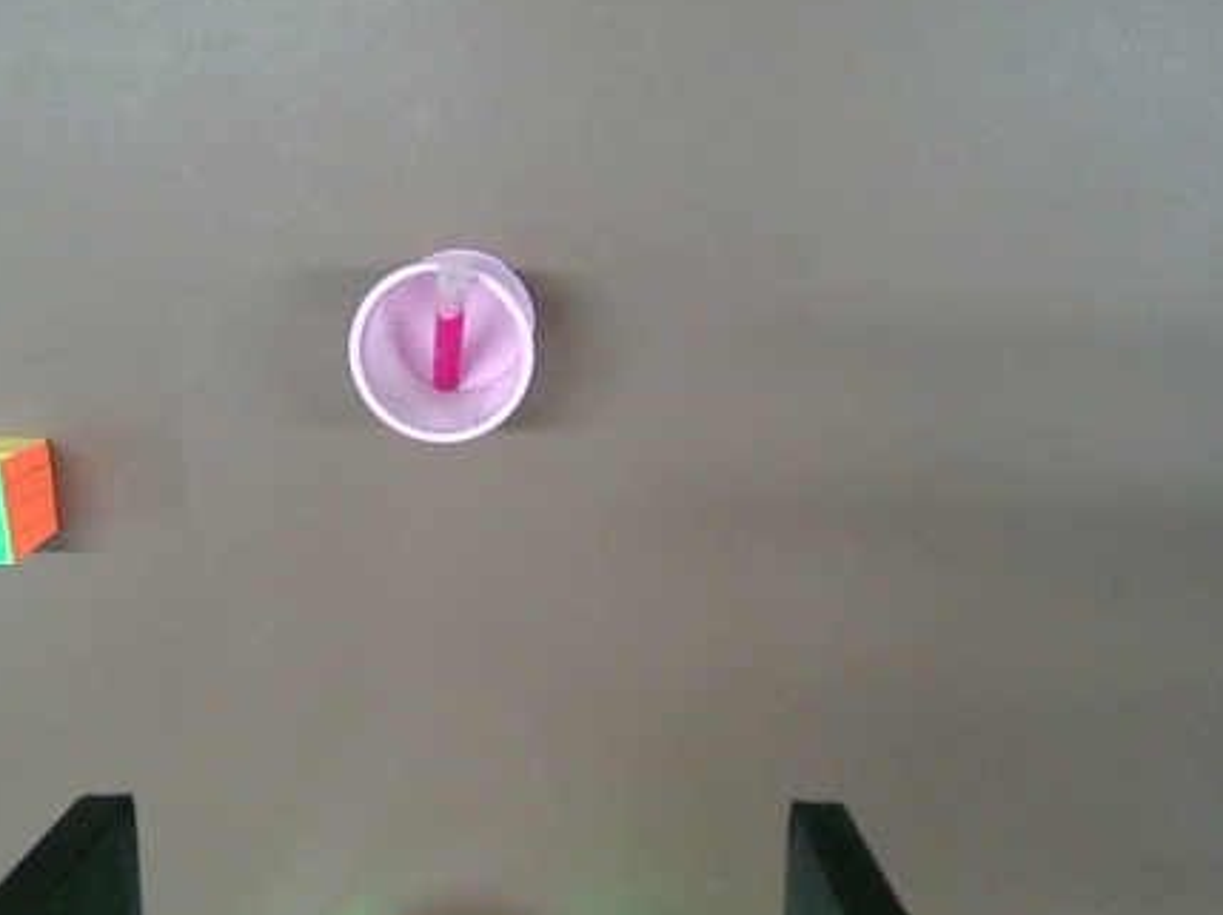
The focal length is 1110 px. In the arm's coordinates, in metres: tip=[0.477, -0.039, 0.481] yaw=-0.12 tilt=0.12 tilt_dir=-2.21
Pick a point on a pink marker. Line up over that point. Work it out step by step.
Pink marker: pixel (451, 275)
Spot straight below the gripper: (567, 393)
Offset right in the picture: about -0.053 m
Offset up in the picture: about 0.072 m
Picture right, in the arm's axes = (cos(yaw), sin(yaw)) = (cos(-0.12), sin(-0.12)) = (0.993, -0.120)
Picture up, in the arm's axes = (-sin(yaw), cos(yaw)) = (0.120, 0.993)
Move = offset right * picture right + offset up * picture up = -0.053 * (0.993, -0.120) + 0.072 * (0.120, 0.993) = (-0.044, 0.078) m
Goal = tip + move = (0.477, -0.039) + (-0.044, 0.078) = (0.433, 0.039) m
Distance to move = sqrt((-0.044)^2 + 0.078^2) = 0.090 m
Lined up already (within 0.02 m)? 0.090 >= 0.02, so no
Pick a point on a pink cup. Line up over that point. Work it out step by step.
Pink cup: pixel (503, 295)
Spot straight below the gripper: (567, 393)
Offset right in the picture: about -0.027 m
Offset up in the picture: about 0.062 m
Picture right, in the arm's axes = (cos(yaw), sin(yaw)) = (cos(-0.12), sin(-0.12)) = (0.993, -0.120)
Picture up, in the arm's axes = (-sin(yaw), cos(yaw)) = (0.120, 0.993)
Move = offset right * picture right + offset up * picture up = -0.027 * (0.993, -0.120) + 0.062 * (0.120, 0.993) = (-0.019, 0.065) m
Goal = tip + move = (0.477, -0.039) + (-0.019, 0.065) = (0.458, 0.026) m
Distance to move = sqrt((-0.019)^2 + 0.065^2) = 0.068 m
Lined up already (within 0.02 m)? 0.068 >= 0.02, so no
